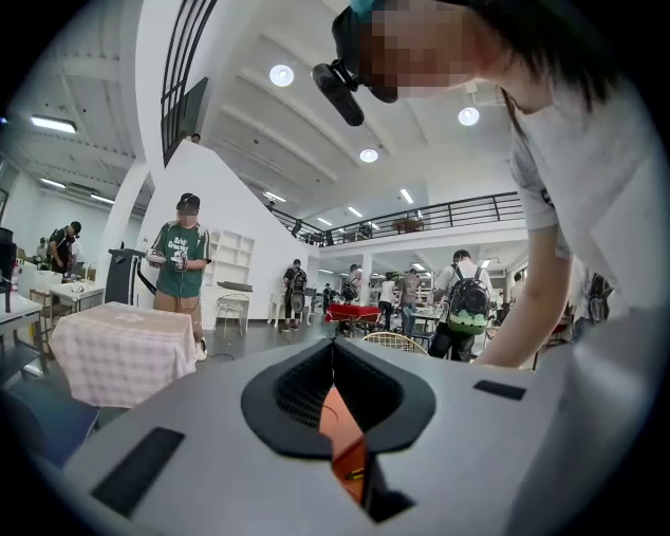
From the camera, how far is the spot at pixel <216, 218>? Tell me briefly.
It's roughly 271 centimeters from the lens.
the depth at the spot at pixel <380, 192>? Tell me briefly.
The spot at pixel <380, 192> sits about 546 centimeters away.
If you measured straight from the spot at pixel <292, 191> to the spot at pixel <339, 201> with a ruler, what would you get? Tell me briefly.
Looks like 263 centimeters.
